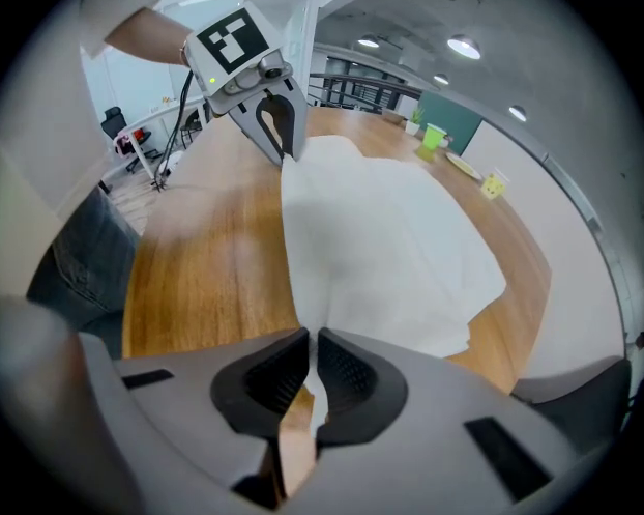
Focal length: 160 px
The distance between the lens and the towel at (387, 238) is 161 mm.
The camera depth at the surface at (186, 205) is 168 mm.
From the surface at (186, 205) to the towel at (387, 238) it is 264 mm.
From the camera's viewpoint, the closer of the surface at (233, 160) and the surface at (446, 160) is the surface at (233, 160).
The real-world distance between the surface at (222, 290) and the surface at (233, 160) is approximately 242 mm.
In this image, the depth of the surface at (222, 290) is roughly 125 mm.
The distance between the camera and the surface at (320, 389) comes out to 108 mm.
The segment joining the surface at (446, 160) and the surface at (320, 389) has a length of 673 mm.
